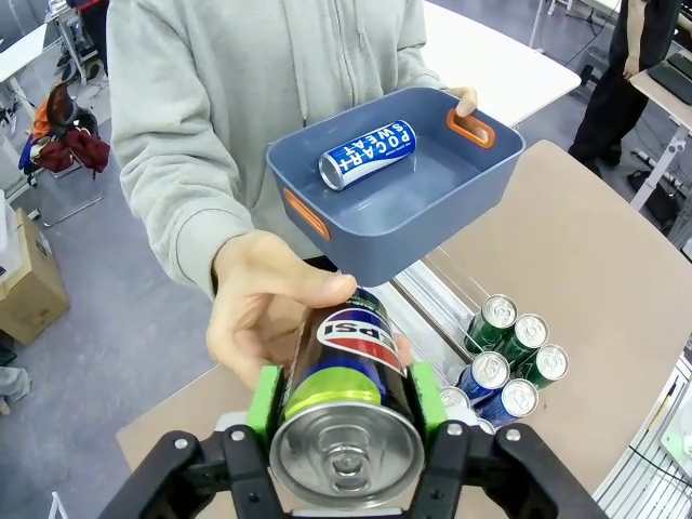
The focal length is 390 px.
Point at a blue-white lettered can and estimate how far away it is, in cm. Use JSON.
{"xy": [368, 152], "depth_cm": 48.1}
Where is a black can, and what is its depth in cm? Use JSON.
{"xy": [350, 437], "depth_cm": 10.6}
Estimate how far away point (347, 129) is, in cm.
49.2
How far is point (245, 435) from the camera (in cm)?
10.1
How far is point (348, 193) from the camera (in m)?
0.51
